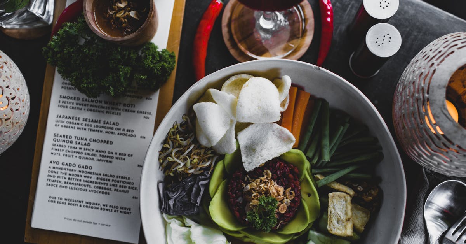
Query: Actual length of the parsley garnish @ (105, 62), please.
A. 13.1 centimetres B. 22.5 centimetres
Result: A
Query: Please report the distance between the lens and the avocado slice @ (310, 197).
A. 41.6 centimetres B. 80.4 centimetres
Result: A
Query: how long the fried tofu cube @ (340, 214) in real life
A. 2.1 centimetres B. 17.8 centimetres C. 4.2 centimetres D. 8.7 centimetres
Result: C
Query: How broad is the sliced carrot @ (299, 114) (centimeters)?
Result: 1.1 centimetres
